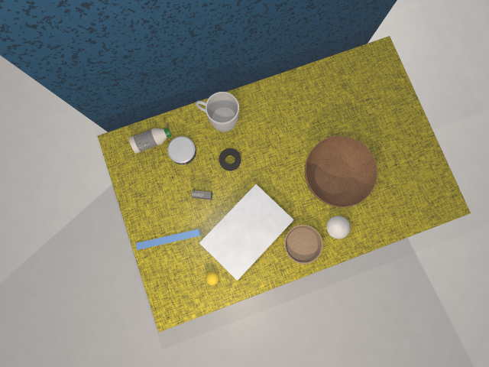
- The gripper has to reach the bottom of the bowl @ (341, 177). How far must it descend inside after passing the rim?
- 75 millimetres
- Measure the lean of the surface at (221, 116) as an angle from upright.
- 90 deg
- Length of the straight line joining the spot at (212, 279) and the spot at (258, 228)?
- 196 millimetres
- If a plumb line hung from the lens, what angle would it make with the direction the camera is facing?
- 8 deg
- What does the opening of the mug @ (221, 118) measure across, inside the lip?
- 90 millimetres
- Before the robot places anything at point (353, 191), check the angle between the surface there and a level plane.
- 45 deg
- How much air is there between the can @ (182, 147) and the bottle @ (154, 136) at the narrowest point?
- 12 millimetres
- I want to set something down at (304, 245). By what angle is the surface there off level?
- 0 deg
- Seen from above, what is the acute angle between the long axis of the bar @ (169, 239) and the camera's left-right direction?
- 13 deg
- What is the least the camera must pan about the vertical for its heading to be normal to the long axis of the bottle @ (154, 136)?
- 21 deg
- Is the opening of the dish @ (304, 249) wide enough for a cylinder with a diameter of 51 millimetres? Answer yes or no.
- yes
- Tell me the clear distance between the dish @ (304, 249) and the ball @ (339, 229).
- 24 millimetres
